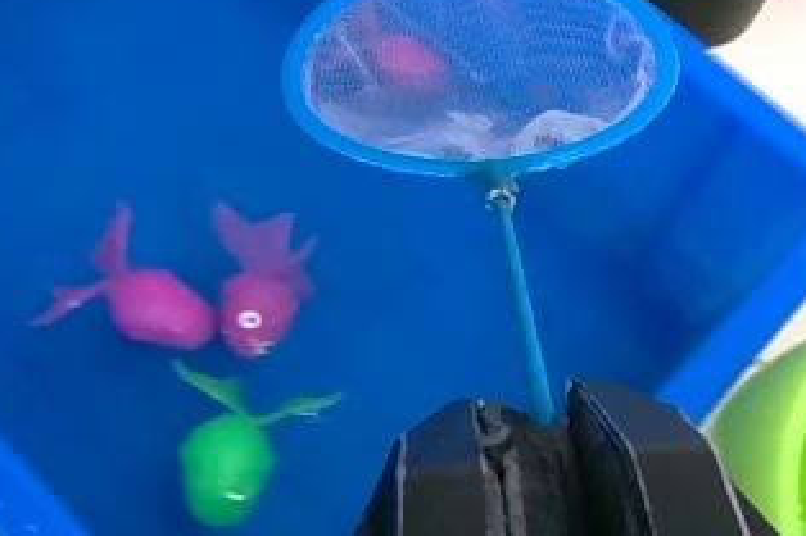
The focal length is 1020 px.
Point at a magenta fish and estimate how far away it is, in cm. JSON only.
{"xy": [263, 296], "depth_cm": 24.1}
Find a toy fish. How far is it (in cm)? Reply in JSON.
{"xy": [152, 306], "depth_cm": 22.9}
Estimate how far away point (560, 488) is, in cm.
7.8
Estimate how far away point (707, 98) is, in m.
0.267
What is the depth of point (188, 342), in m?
0.233
